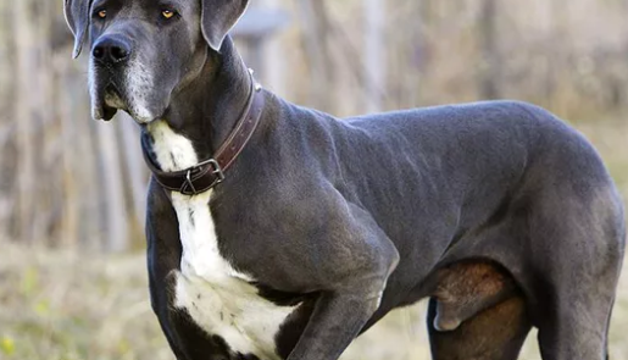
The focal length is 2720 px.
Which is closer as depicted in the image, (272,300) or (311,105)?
(272,300)

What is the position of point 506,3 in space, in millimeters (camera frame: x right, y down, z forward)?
(2255, -2070, 31983)

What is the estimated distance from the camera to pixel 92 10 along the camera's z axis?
26.4 ft

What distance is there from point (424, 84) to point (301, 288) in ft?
73.1

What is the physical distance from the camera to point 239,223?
779 cm

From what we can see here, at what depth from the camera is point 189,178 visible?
7803mm

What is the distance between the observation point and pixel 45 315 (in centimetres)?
1495

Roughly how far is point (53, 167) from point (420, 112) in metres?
10.6

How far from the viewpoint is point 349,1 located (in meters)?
34.4

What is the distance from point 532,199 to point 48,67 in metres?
10.2

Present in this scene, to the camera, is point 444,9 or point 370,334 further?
point 444,9

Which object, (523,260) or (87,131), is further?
(87,131)

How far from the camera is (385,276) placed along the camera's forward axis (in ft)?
27.0

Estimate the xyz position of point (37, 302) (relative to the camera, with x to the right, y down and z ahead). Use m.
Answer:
(-1.56, 0.69, 15.30)

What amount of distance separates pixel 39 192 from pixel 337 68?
17.5 ft

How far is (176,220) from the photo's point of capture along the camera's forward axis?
7987mm

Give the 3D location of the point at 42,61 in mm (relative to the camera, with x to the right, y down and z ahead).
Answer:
(-1938, -844, 19375)

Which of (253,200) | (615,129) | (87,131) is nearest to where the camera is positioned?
(253,200)

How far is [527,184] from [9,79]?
10.8 meters

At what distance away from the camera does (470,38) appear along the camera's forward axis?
31119mm

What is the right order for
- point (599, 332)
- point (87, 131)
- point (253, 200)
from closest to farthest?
point (253, 200), point (599, 332), point (87, 131)

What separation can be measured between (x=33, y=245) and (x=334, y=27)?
5.81 meters

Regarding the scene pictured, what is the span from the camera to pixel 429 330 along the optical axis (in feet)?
33.5
